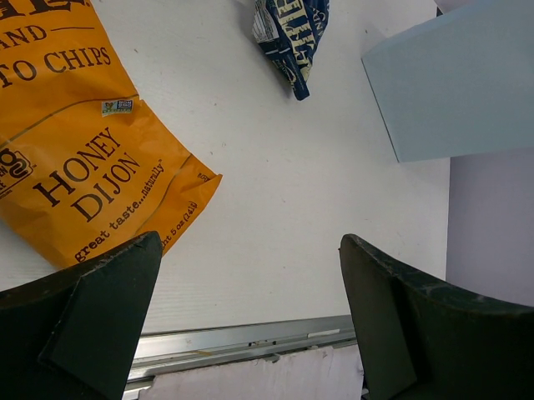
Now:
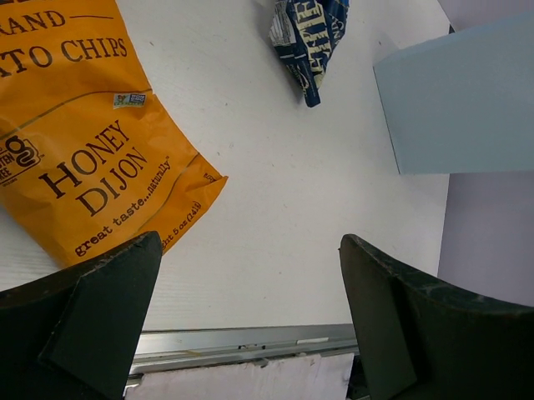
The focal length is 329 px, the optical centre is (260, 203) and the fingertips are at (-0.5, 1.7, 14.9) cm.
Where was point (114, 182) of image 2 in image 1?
[108, 187]
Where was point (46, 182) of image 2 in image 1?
[40, 192]
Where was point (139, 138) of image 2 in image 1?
[130, 144]
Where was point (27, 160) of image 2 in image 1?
[20, 171]
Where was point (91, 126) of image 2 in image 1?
[81, 134]
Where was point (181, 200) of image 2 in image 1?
[177, 201]
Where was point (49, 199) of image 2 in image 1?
[45, 208]
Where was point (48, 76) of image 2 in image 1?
[34, 88]
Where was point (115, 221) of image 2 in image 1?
[112, 225]
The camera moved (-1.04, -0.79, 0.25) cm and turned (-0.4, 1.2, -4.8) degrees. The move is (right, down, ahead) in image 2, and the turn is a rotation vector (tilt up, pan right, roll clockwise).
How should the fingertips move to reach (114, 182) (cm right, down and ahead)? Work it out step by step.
Match in image 1: (108, 187)
Lens distortion: small
With the camera's turn undone = (108, 187) rotated by (0.4, -1.2, 4.8) degrees = (101, 171)
Disparity in x = 101 − 114 = -13 px
Pixels from centre = 101 − 260 = -159 px
Depth = (focal length × move right − pixels from centre × move ahead) / disparity = (329 × (-1.04) − (-159) × 0.25) / (-13) = (-342.16 − (-39.75)) / (-13) = -302.41 / (-13) = 23.3 cm
Right of the camera = (x − centre x) × depth / focal length = (114 − 260) × 23.3 / 329 = -10.3 cm
Down from the camera = (y − centre y) × depth / focal length = (182 − 203) × 23.3 / 329 = -1.5 cm
Offset = (right, down, depth) − fingertips = (-10.3, -1.5, 23.3) − (-0.5, 1.7, 14.9) = (-9.8, -3.2, 8.4) cm
If I closed now, would that point be between the fingertips? no
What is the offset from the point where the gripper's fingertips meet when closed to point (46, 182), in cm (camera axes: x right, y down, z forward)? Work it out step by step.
Match in image 1: (40, 192)
Lens distortion: small
With the camera's turn undone = (40, 192) rotated by (0.4, -1.2, 4.8) degrees = (32, 171)
Disparity in x = 32 − 46 = -14 px
Pixels from centre = 32 − 260 = -228 px
Depth = (focal length × move right − pixels from centre × move ahead) / disparity = (329 × (-1.04) − (-228) × 0.25) / (-14) = (-342.16 − (-57)) / (-14) = -285.16 / (-14) = 20.4 cm
Right of the camera ≈ -13.5 cm
Down from the camera ≈ -1.3 cm
Offset = (right, down, depth) − fingertips = (-13.5, -1.3, 20.4) − (-0.5, 1.7, 14.9) = (-13.0, -3.0, 5.5) cm
If I closed now, would that point be between the fingertips? no
